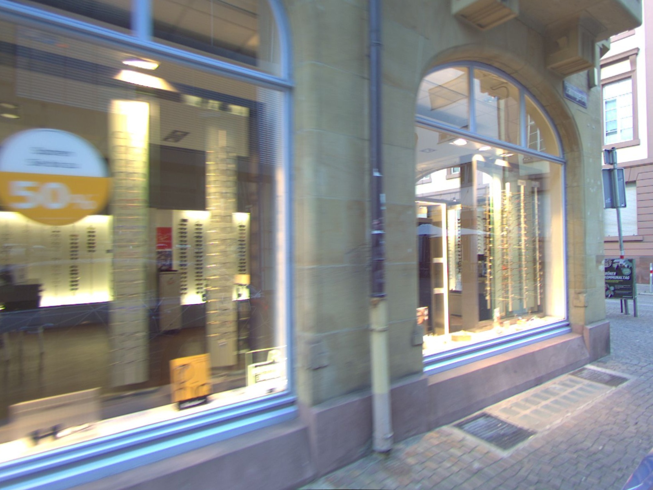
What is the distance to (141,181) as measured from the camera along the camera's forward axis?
2.61 meters

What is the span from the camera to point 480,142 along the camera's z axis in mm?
4387

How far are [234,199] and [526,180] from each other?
3932 millimetres

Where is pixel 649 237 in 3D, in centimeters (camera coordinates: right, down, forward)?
(1287, -29, 1554)

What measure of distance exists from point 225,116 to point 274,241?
3.02 feet

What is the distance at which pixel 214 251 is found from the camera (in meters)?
2.83

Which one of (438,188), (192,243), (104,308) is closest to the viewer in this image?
(192,243)

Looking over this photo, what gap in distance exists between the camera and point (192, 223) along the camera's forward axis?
8143 mm

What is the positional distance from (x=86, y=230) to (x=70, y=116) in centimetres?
429

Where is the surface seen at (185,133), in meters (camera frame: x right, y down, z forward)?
(-2.03, -1.56, 5.97)

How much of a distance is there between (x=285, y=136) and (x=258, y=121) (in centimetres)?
30

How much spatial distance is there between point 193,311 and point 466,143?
19.3 ft

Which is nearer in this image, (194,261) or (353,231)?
(353,231)

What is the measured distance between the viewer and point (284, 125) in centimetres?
282

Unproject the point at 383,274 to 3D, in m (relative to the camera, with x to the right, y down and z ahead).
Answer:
(0.42, 0.21, 3.01)

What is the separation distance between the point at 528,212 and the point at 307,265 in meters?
4.00

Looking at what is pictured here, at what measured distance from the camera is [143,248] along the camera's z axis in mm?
2626

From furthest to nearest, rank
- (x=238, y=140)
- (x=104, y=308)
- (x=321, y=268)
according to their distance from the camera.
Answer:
1. (x=104, y=308)
2. (x=238, y=140)
3. (x=321, y=268)

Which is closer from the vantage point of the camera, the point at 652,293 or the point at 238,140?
the point at 238,140

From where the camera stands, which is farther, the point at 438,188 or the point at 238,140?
the point at 438,188

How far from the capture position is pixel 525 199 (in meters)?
5.14

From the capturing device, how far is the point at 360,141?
2908 mm

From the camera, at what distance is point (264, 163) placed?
3.24 meters
